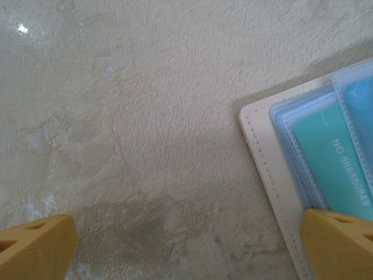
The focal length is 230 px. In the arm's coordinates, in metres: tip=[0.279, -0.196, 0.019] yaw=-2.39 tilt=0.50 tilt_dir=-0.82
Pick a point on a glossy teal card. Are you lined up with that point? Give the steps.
Glossy teal card: at (329, 175)
Where the gripper would land: (186, 218)
Error right in the picture ≈ 0.055 m
Error up in the picture ≈ 0.020 m
Picture right, in the arm's axes = (cos(yaw), sin(yaw)) = (cos(-2.39), sin(-2.39)) = (-0.731, -0.683)
Picture up, in the arm's axes = (-sin(yaw), cos(yaw)) = (0.683, -0.731)
Move = error right · picture right + error up · picture up = 0.055 · (-0.731, -0.683) + 0.020 · (0.683, -0.731) = (-0.027, -0.052) m
Target = tip + move = (0.279, -0.196) + (-0.027, -0.052) = (0.252, -0.248) m
Distance to move = √((-0.027)² + (-0.052)²) = 0.059 m
Lined up (within 0.02 m)? 0.059 ≥ 0.02, so no
